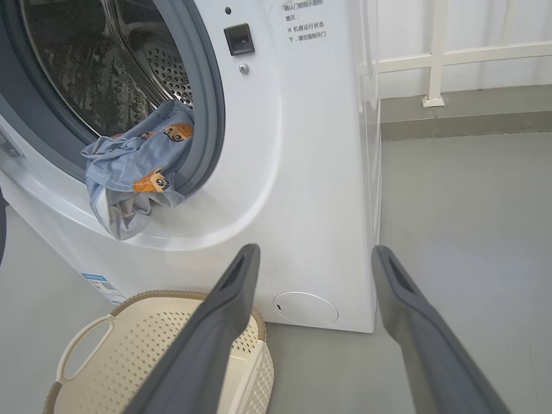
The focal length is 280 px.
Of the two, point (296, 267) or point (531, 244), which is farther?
point (531, 244)

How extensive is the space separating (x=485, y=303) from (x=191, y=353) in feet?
1.800

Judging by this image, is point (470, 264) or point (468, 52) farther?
point (468, 52)

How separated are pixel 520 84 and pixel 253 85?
1.090m

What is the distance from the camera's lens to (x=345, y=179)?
267mm

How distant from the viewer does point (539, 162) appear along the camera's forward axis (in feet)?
2.147

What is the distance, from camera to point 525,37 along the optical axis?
2.405 ft

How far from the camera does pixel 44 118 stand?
16.22 inches

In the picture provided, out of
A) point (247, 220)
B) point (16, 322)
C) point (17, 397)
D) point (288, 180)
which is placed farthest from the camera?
point (16, 322)

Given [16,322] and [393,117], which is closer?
[16,322]

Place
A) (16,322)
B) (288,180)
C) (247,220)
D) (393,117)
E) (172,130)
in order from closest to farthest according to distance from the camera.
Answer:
(288,180) < (247,220) < (172,130) < (16,322) < (393,117)

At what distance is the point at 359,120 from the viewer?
0.232 meters

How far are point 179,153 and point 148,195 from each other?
65 millimetres

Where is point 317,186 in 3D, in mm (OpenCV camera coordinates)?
(43, -21, 282)

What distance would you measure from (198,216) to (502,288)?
521 millimetres

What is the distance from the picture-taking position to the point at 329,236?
32.1 cm

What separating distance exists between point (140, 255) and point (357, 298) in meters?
0.345

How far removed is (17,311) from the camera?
0.745 metres

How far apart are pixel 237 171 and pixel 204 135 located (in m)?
0.051

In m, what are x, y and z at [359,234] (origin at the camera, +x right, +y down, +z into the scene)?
(0.094, 0.031, 0.307)

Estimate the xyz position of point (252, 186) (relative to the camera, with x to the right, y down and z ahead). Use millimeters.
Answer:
(-25, -24, 328)

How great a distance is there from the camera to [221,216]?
38.0 centimetres

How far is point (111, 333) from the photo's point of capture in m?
0.474
